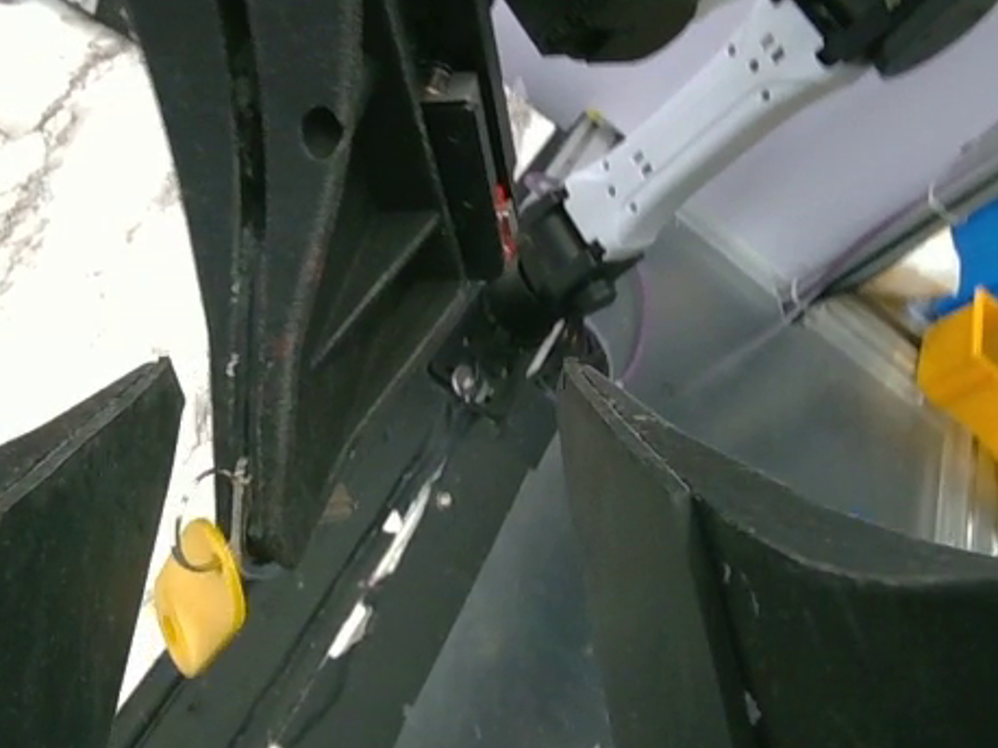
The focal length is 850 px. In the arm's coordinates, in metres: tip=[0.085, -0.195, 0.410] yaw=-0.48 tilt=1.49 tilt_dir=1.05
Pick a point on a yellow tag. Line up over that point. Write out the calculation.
Yellow tag: at (203, 609)
Where the gripper would land: (323, 434)
Error right in the picture ≈ -0.017 m
Error up in the picture ≈ -0.032 m
Picture right, in the arm's axes = (cos(yaw), sin(yaw)) = (cos(-0.48), sin(-0.48)) = (0.887, -0.462)
Picture up, in the arm's axes = (-sin(yaw), cos(yaw)) = (0.462, 0.887)
Move = error right * picture right + error up * picture up = -0.017 * (0.887, -0.462) + (-0.032) * (0.462, 0.887) = (-0.030, -0.021) m
Goal = tip + move = (0.085, -0.195) + (-0.030, -0.021) = (0.055, -0.216) m
Distance to move = sqrt((-0.030)^2 + (-0.021)^2) = 0.037 m
Lined up before the move (within 0.02 m)? 0.037 >= 0.02, so no
